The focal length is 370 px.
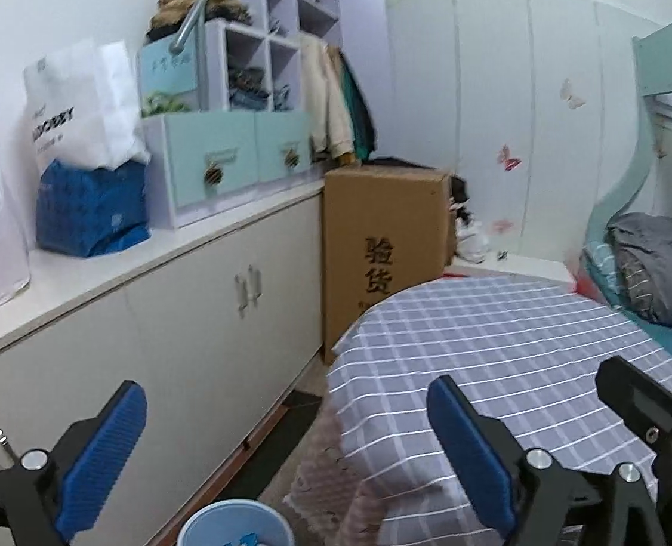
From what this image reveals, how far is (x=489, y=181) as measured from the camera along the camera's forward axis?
173.8 centimetres

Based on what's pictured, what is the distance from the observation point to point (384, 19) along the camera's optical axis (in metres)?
1.532

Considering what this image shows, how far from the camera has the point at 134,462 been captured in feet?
2.109

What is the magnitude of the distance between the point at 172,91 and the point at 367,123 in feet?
2.865

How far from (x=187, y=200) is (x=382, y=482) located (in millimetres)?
786

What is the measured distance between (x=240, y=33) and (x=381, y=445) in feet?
3.843

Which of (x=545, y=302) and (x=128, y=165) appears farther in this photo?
(x=128, y=165)

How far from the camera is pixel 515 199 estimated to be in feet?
5.635

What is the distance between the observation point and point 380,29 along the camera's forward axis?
156.1cm

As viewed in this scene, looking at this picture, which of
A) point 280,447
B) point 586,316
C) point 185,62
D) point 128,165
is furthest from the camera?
point 280,447

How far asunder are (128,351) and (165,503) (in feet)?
1.543

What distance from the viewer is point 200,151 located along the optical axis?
2.827 ft

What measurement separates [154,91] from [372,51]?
3.761 ft

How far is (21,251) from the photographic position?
1.651ft

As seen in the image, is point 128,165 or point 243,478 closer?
point 128,165

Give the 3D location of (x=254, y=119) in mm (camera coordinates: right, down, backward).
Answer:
(-241, -480, -1050)

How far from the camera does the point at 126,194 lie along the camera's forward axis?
0.723 metres

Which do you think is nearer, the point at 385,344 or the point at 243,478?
the point at 385,344

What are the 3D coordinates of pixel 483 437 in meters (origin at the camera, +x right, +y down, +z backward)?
(0.039, 0.041, -0.082)

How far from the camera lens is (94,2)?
0.714 metres

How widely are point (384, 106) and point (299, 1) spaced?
68.2 centimetres

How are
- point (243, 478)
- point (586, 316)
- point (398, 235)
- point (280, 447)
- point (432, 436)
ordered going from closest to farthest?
1. point (432, 436)
2. point (586, 316)
3. point (243, 478)
4. point (280, 447)
5. point (398, 235)

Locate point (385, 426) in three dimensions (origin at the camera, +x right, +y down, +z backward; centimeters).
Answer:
(5.7, 16.2, -36.5)
